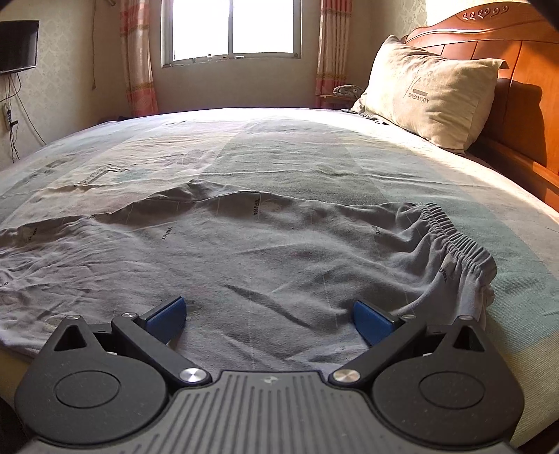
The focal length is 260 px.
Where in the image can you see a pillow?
(430, 90)

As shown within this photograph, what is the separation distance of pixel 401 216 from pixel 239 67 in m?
2.58

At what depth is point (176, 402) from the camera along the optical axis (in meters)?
0.05

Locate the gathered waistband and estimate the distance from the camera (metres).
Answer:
[454,241], 0.162 metres

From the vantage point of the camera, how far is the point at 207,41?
2.05 m

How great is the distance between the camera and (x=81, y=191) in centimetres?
33.6

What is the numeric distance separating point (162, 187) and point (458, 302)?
0.35 meters

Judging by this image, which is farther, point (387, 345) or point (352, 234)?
point (352, 234)

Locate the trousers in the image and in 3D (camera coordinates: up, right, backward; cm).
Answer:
(262, 251), at (-0.8, -0.7, -19.5)

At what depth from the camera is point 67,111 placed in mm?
1599

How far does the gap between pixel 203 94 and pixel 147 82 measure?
609 mm

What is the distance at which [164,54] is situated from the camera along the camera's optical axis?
2041 mm

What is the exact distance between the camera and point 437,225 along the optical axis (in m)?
0.18

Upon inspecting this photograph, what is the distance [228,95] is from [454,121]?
7.374 feet

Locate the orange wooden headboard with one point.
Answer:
(524, 70)

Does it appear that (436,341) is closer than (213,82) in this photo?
Yes

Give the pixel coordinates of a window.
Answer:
(231, 27)

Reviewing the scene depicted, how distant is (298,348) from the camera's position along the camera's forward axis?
12.7 centimetres

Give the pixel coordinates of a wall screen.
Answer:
(17, 45)

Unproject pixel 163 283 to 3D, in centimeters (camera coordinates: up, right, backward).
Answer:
(-3.0, -7.4, -16.6)

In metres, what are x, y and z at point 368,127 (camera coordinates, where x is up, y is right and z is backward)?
(0.374, 0.321, -0.765)

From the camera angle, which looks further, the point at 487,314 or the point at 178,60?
the point at 178,60

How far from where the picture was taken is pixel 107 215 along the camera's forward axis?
0.792 ft
